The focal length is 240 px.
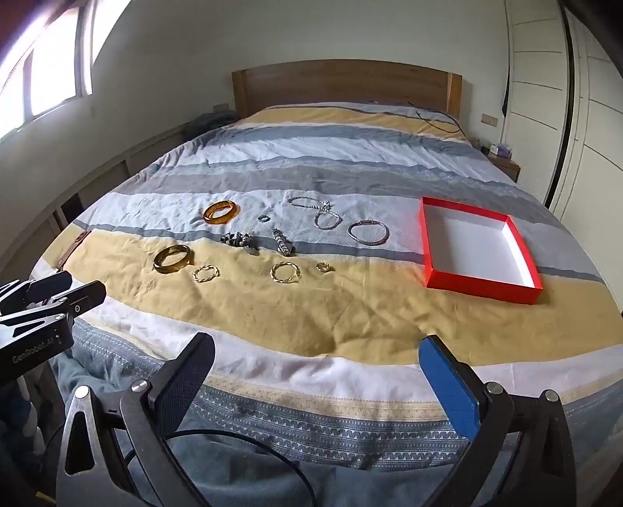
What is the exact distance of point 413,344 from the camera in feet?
0.817

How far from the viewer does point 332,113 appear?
4.271 ft

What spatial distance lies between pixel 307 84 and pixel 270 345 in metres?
1.945

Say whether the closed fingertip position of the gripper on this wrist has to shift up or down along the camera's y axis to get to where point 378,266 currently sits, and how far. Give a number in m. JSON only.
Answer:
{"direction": "up", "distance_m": 0.036}

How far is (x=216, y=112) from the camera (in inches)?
67.67

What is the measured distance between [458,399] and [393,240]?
35.1 centimetres

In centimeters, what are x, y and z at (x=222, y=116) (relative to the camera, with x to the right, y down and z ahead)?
(-81.2, -128.4, 165.2)

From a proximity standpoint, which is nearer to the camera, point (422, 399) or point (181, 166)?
point (422, 399)

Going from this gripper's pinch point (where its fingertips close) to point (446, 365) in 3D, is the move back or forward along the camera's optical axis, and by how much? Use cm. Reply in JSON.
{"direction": "back", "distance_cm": 5.2}

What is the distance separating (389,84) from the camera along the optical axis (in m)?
1.372

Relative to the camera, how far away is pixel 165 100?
1286 mm

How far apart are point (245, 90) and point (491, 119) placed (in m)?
2.122

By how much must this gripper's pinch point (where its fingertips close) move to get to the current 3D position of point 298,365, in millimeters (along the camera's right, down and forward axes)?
(-21, 66, 104)

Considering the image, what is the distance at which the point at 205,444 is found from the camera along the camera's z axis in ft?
0.531

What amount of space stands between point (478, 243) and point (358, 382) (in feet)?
1.131

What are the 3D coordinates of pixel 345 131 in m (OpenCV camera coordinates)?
(0.143, -0.678, 1.074)

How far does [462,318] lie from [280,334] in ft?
0.751

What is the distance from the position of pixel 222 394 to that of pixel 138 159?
1.858 m

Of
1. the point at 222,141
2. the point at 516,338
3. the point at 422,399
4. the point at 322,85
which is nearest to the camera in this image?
the point at 422,399

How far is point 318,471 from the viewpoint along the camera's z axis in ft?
0.517

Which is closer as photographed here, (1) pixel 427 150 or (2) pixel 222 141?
(1) pixel 427 150

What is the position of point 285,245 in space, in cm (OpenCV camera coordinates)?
(-5.1, -3.3, 38.5)

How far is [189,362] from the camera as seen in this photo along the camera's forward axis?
7.8 cm

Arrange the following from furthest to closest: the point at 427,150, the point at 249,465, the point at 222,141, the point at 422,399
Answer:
the point at 222,141
the point at 427,150
the point at 422,399
the point at 249,465

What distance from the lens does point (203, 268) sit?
0.352 m

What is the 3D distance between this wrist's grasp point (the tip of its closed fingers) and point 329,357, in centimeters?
13.1

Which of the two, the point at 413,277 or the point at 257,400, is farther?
the point at 413,277
